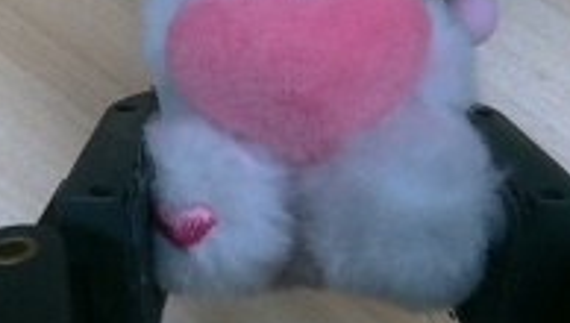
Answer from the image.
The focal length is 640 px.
Locate a small plush toy with one point.
=> (307, 19)
Which of pixel (483, 318) and pixel (336, 45) is at the front, depth-wise? Reply in plain English.
=> Between pixel (483, 318) and pixel (336, 45), the one closer to the camera is pixel (336, 45).
